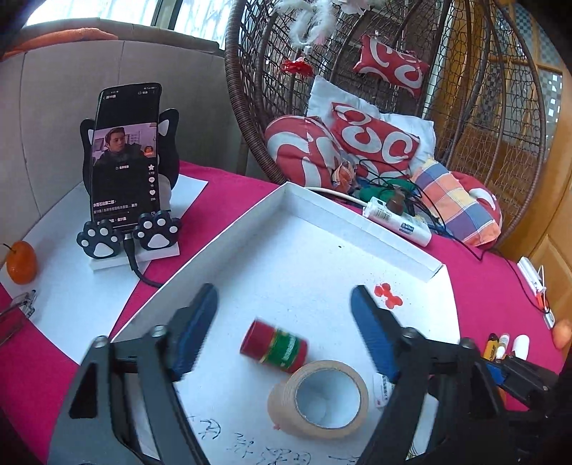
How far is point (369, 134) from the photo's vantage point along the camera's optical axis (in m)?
0.683

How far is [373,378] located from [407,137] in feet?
2.776

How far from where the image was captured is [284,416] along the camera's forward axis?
0.275ft

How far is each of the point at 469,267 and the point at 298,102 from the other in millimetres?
726

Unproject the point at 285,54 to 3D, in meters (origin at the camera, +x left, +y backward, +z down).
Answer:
(-0.006, -0.494, -0.536)

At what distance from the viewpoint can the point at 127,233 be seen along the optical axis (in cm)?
16.4

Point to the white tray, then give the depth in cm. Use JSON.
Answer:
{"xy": [361, 229], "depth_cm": 27.4}

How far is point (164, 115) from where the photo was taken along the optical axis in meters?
0.185

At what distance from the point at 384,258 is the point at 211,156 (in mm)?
732

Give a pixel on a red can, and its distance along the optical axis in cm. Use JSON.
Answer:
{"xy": [274, 346], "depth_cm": 12.6}

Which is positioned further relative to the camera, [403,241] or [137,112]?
[403,241]

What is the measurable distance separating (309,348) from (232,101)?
37.0cm

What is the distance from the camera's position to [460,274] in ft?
1.002

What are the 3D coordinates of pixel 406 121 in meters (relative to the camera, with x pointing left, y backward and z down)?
(-0.527, -0.743, -0.480)

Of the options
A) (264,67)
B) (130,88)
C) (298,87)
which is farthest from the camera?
(298,87)

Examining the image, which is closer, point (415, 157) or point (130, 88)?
point (130, 88)

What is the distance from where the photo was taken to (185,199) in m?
0.274

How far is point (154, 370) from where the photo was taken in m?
0.052

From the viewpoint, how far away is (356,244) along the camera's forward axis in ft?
0.929
